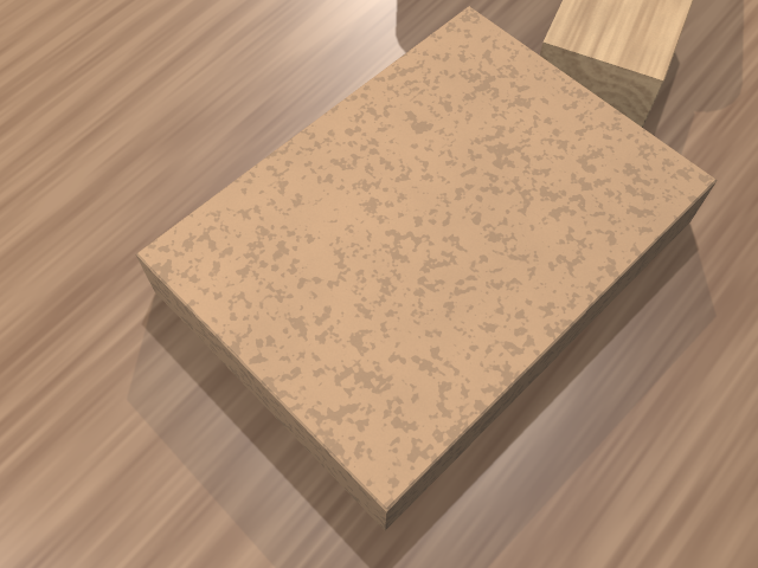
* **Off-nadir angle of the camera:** 28 degrees
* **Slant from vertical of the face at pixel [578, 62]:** 0 degrees
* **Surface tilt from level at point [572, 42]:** 0 degrees
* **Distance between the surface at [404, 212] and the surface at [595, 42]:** 12.8 centimeters
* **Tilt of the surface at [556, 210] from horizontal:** 0 degrees
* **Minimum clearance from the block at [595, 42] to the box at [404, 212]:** 0.6 centimeters
